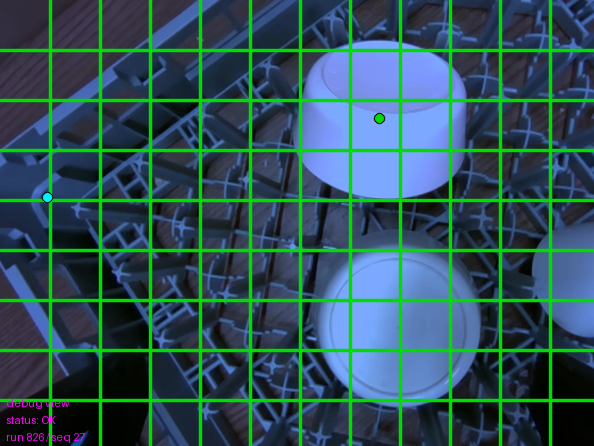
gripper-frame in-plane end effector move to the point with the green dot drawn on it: Right 21 mm, then up 31 mm.
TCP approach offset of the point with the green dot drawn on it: 150 mm.
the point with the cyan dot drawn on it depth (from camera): 308 mm.
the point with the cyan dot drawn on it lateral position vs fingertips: Left 227 mm.
